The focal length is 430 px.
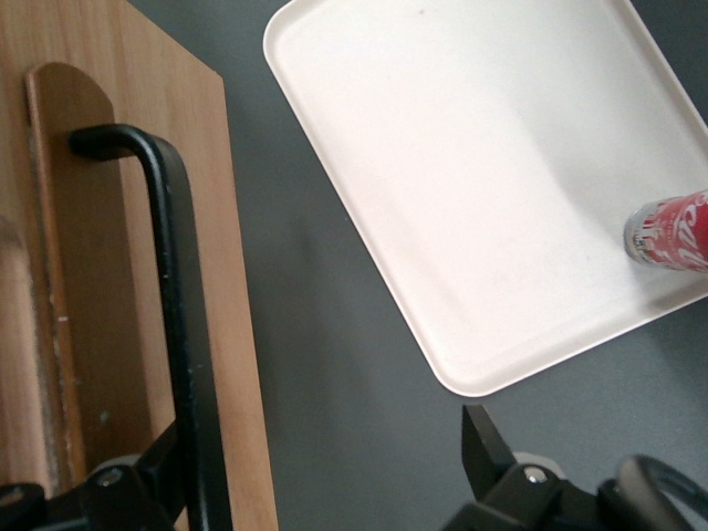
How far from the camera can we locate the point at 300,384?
405 millimetres

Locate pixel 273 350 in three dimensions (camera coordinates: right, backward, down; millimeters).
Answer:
(-82, -409, 81)

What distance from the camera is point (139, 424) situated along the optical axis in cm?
14.2

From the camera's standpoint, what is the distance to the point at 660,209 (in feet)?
0.944

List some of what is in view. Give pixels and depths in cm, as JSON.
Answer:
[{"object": "handle", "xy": [178, 289], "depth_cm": 11.6}]

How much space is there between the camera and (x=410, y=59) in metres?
0.368

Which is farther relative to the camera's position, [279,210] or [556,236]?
[279,210]

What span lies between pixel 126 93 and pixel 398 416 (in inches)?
12.86

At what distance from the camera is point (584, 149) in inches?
13.48

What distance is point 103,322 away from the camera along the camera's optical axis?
0.438 feet

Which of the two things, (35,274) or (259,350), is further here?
(259,350)

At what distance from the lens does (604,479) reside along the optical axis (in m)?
0.351

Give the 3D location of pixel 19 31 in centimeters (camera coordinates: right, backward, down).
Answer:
(-10.1, -12.6, -7.0)

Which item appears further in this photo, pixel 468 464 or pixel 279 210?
pixel 279 210

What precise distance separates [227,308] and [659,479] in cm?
17.6

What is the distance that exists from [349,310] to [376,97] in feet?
0.628

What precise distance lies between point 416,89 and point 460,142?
61 millimetres

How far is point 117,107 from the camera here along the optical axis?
15.7 cm
